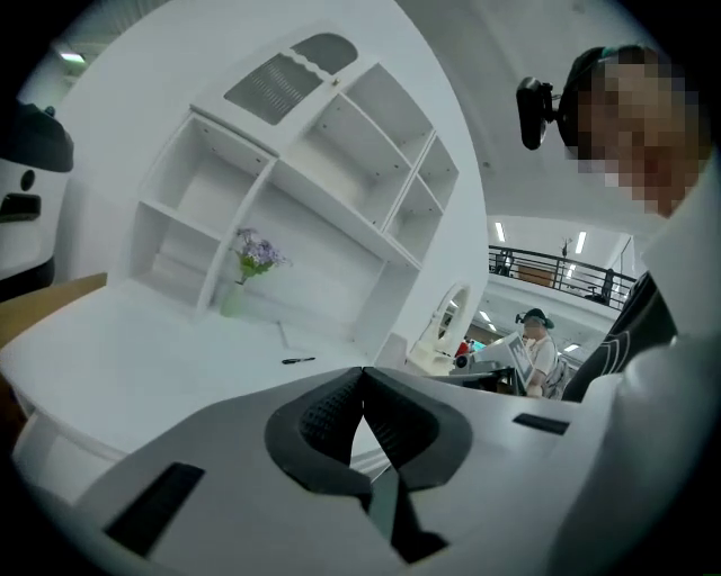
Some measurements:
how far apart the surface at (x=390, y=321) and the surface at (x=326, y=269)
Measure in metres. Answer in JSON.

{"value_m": 0.404}

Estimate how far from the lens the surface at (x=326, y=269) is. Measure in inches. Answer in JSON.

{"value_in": 32.1}

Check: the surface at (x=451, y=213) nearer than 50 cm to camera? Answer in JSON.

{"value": false}

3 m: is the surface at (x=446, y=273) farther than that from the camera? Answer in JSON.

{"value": false}

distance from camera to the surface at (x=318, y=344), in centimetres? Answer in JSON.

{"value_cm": 71.6}

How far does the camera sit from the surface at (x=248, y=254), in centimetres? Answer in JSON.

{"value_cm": 46.5}

